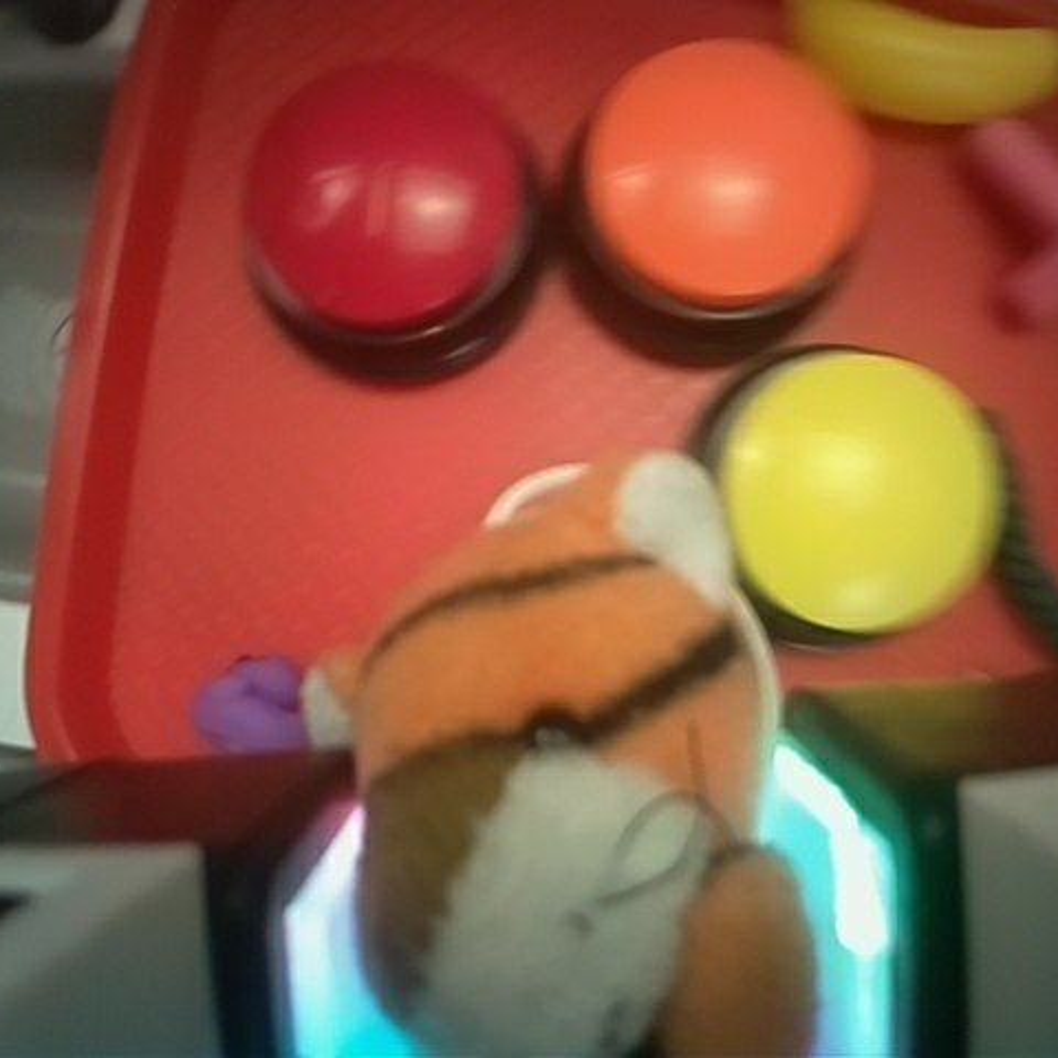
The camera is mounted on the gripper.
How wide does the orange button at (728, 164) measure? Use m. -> 0.069 m
